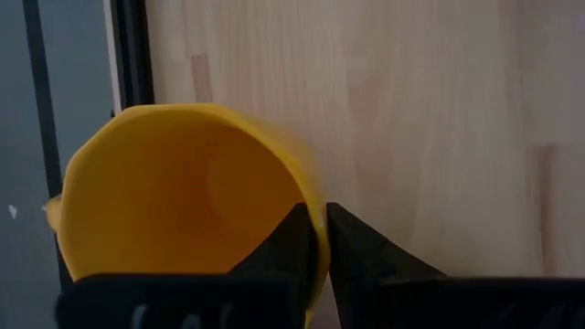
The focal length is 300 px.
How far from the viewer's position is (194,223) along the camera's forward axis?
0.522ft

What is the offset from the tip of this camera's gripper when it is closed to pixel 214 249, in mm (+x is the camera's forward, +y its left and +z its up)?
(47, 53, -24)

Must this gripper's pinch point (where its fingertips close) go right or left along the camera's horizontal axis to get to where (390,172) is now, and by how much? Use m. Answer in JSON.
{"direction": "right", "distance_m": 0.050}

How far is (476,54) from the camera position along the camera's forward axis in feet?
0.56

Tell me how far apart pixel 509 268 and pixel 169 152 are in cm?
19.8

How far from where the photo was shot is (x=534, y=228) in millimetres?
214

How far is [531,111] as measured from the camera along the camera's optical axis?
0.21 metres

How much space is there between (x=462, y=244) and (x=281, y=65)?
0.16 metres

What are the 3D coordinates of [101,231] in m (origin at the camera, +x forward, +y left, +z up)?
(0.114, 0.075, -0.025)

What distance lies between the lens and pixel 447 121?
176mm

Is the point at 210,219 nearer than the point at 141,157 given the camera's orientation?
No

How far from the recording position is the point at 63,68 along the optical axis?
0.843ft

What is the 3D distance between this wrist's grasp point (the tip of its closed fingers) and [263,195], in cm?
6.8

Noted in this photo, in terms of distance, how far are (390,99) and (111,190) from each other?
15.5 centimetres

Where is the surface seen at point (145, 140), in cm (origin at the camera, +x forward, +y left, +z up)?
(11.7, 5.9, 1.1)

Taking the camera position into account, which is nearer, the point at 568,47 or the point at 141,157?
the point at 141,157

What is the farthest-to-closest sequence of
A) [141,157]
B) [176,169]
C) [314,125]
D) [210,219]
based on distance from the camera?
[314,125]
[210,219]
[176,169]
[141,157]

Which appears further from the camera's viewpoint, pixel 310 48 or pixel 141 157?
pixel 310 48

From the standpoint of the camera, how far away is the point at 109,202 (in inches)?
4.60

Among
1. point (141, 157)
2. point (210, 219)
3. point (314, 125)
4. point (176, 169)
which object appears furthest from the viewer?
point (314, 125)

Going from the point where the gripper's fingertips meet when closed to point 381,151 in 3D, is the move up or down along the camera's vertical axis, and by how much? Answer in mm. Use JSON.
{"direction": "up", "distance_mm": 29}

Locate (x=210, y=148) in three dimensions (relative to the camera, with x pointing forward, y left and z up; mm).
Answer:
(164, 47, 10)

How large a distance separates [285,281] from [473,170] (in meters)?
0.17

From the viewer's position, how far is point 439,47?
175mm

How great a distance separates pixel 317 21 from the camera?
185 mm

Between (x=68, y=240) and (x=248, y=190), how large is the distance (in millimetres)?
89
